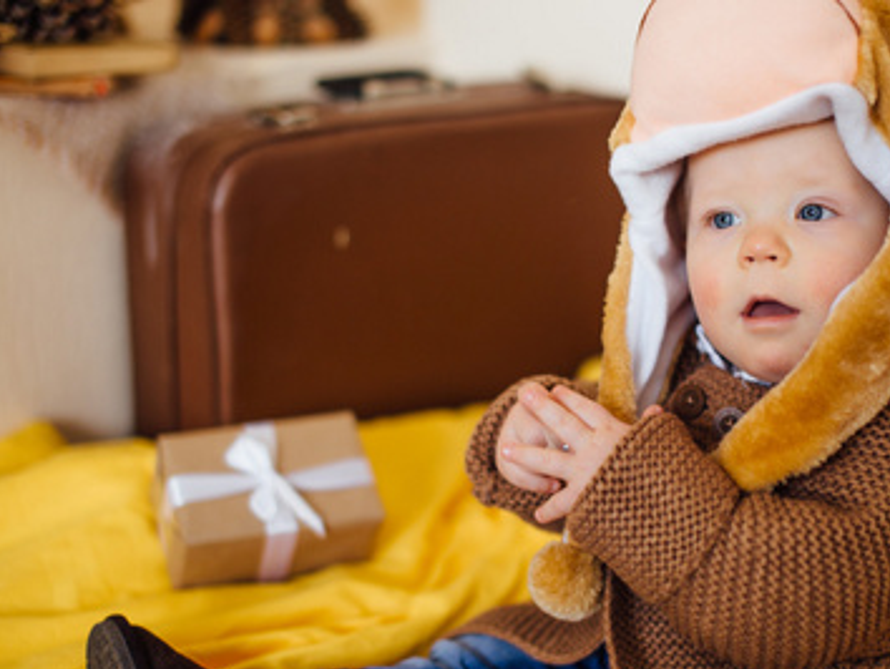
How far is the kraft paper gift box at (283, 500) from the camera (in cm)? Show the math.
Edge pixels: (157, 507), (382, 507)
Real size ≈ 24.0 cm
Size in pixels = 382 - 157 = 225 px
Focal length ≈ 1080 px
Depth = focal length · real size / size in pixels = 1080 · 24.0 / 225 = 115.2 cm
